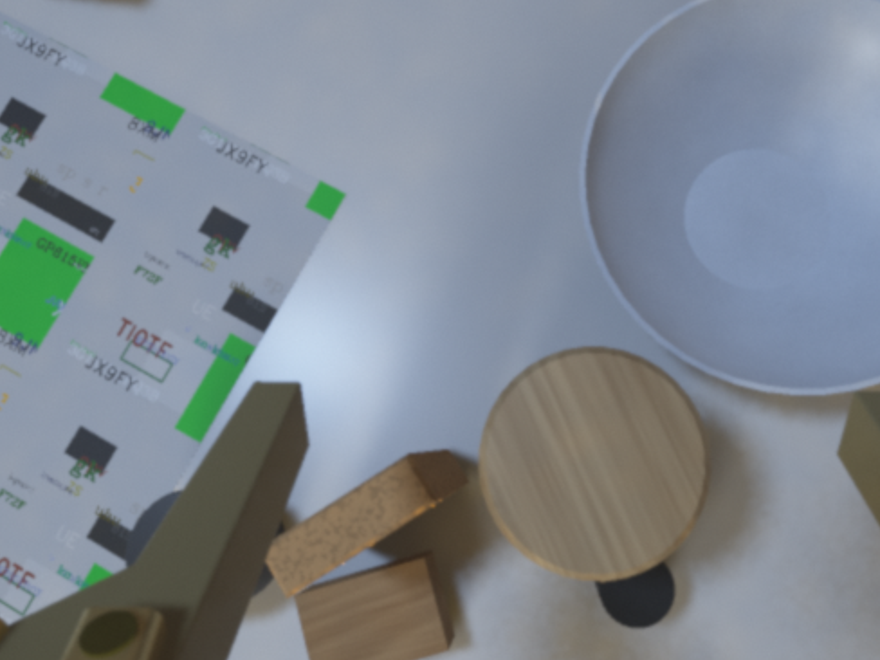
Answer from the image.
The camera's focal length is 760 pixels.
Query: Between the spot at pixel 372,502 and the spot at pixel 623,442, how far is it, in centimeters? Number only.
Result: 5
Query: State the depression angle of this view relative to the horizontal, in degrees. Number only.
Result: 79
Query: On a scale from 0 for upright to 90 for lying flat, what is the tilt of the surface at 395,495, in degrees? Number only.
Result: 90
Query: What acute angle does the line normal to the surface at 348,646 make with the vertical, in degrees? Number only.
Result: 0
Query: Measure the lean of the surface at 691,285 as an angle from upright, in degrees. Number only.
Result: 49
